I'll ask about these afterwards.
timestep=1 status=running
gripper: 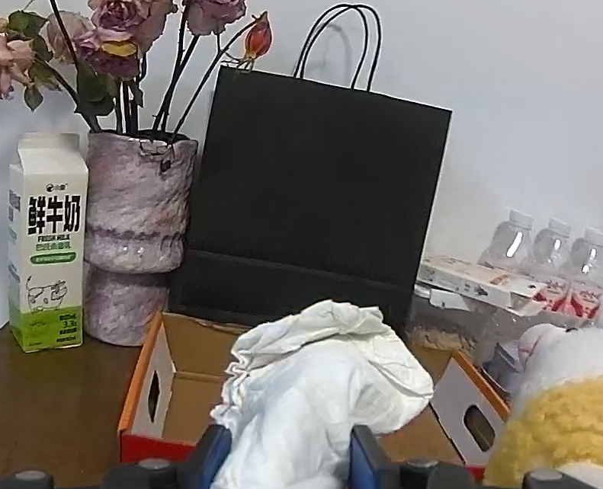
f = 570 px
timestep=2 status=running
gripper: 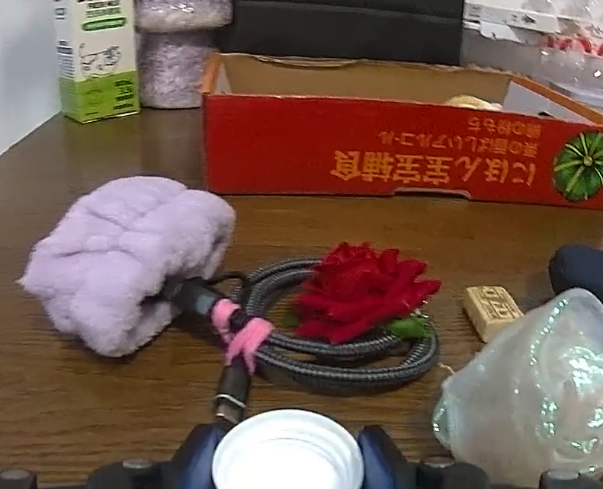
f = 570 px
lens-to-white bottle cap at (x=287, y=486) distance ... 12 cm
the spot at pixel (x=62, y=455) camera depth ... 18 cm
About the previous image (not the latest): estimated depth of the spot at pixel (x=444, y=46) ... 69 cm
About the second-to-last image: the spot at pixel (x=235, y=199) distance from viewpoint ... 61 cm
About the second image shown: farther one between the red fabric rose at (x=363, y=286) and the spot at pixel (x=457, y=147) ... the spot at pixel (x=457, y=147)
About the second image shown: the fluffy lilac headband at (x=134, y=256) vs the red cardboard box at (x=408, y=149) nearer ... the fluffy lilac headband
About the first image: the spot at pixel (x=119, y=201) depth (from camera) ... 59 cm
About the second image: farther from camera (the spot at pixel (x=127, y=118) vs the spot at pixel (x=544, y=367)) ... the spot at pixel (x=127, y=118)
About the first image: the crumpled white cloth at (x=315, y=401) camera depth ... 15 cm
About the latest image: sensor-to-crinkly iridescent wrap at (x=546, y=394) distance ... 15 cm
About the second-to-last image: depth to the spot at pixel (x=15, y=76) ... 47 cm
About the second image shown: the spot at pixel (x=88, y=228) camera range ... 22 cm
